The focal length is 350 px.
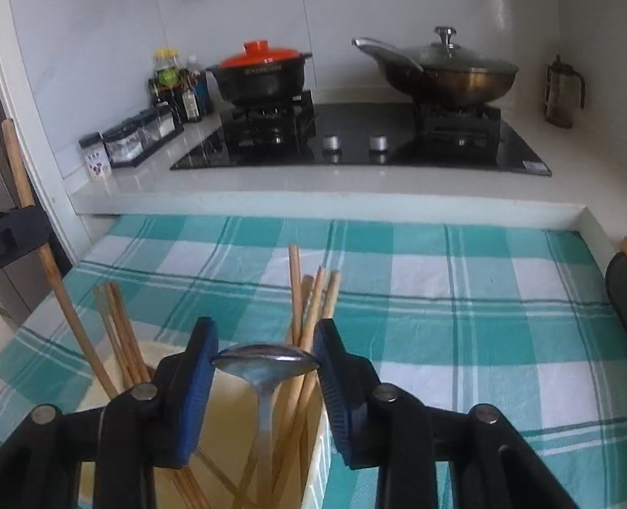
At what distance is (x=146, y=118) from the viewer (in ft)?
2.464

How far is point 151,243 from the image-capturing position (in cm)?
55.0

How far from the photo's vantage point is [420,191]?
497 mm

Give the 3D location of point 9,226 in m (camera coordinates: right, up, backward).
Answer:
(-0.119, 0.009, -0.096)

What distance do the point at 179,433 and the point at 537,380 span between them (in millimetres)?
363

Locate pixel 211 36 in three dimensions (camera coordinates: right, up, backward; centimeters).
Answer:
(-30.2, 69.0, -89.0)

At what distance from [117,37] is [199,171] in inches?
21.19

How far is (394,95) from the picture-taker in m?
0.911

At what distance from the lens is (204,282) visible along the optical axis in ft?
1.523

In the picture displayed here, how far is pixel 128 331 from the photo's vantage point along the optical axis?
0.224 metres

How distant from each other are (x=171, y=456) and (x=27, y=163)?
2.513 ft

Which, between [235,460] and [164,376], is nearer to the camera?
[164,376]

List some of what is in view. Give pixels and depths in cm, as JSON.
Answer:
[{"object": "metal spoon", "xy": [267, 366], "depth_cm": 11.6}, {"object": "teal checked tablecloth", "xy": [466, 307], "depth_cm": 38.5}]

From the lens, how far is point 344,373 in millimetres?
93

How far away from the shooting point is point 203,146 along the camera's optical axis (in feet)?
2.422

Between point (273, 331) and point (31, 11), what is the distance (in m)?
0.823

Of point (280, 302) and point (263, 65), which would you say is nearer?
point (280, 302)
